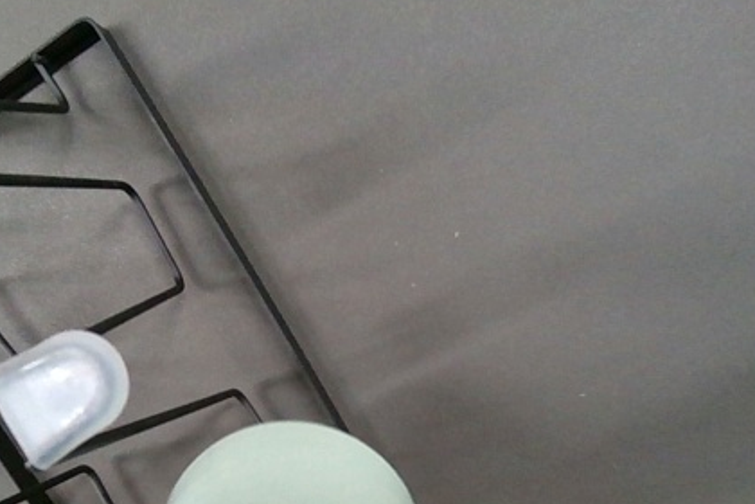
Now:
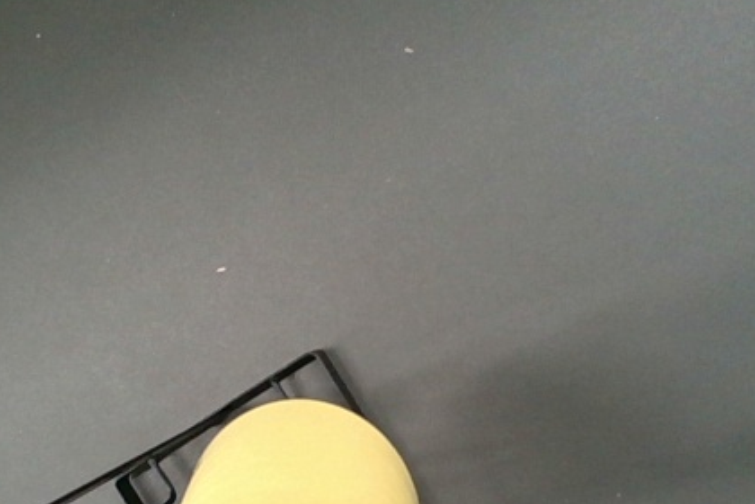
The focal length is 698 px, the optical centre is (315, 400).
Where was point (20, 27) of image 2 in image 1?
out of view
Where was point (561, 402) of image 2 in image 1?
[407, 93]
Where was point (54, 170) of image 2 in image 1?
out of view
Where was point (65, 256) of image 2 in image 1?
out of view
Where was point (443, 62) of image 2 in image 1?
out of view
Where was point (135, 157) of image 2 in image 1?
out of view
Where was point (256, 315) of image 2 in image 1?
out of view
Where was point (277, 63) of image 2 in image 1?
out of view
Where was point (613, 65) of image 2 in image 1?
out of view
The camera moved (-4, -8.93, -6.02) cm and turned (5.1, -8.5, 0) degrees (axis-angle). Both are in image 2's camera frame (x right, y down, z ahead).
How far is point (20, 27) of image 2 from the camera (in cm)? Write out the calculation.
In image 1: out of view, so can't triangulate
Depth ≈ 34.1 cm
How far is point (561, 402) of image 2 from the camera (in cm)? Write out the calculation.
In image 1: (407, 93)
Lens distortion: small
Without the rotation = (407, 93) rotated by (-5.1, 8.5, 0) degrees = (510, 157)
Disparity in y = 157 - 402 = -245 px
Pixels from centre = 157 - 400 = -243 px
Depth = (focal length * move down - pixels from centre * move ahead) / disparity = (698 * (-8.93) - (-243) * (-6.02)) / (-245) = (-6233.14 - 1462.86) / (-245) = -7696 / (-245) = 31.4 cm
